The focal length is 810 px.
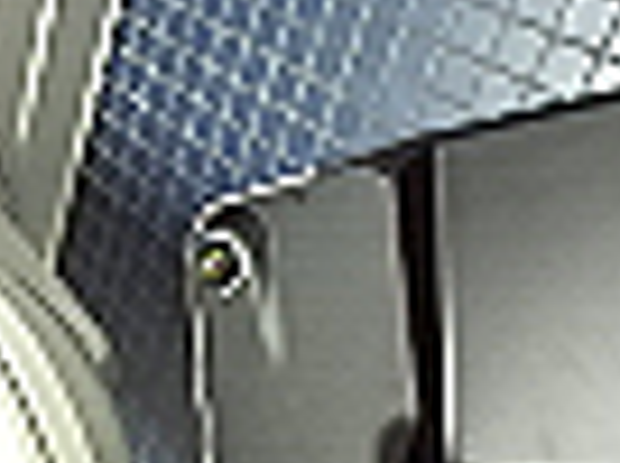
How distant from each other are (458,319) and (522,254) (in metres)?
0.066

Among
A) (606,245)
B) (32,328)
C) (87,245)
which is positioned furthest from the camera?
(87,245)

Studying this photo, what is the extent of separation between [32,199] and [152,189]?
0.708ft

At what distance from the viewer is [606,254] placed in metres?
0.506

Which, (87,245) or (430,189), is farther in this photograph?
(87,245)

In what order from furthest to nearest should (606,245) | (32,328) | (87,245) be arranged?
1. (87,245)
2. (32,328)
3. (606,245)

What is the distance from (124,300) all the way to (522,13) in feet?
2.393

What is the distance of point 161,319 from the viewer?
1.174 metres

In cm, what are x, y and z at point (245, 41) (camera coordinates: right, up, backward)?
(-8.1, 23.8, -100.2)

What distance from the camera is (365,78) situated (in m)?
0.899

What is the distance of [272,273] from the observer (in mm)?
641

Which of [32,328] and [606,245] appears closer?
[606,245]

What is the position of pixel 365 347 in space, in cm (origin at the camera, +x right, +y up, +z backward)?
(4.0, -8.3, -59.0)

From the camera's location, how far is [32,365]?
2.351 ft

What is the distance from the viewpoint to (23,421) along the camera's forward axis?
27.40 inches

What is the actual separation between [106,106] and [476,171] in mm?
760

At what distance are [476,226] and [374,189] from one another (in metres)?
0.076

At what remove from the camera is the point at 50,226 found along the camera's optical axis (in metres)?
1.264

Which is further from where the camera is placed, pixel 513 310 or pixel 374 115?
pixel 374 115

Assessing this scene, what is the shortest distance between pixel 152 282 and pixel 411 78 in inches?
20.35

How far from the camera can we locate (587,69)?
0.748 meters

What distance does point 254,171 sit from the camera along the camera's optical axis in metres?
1.021

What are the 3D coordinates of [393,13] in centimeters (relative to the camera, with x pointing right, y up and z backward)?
(8.9, 23.5, -86.5)
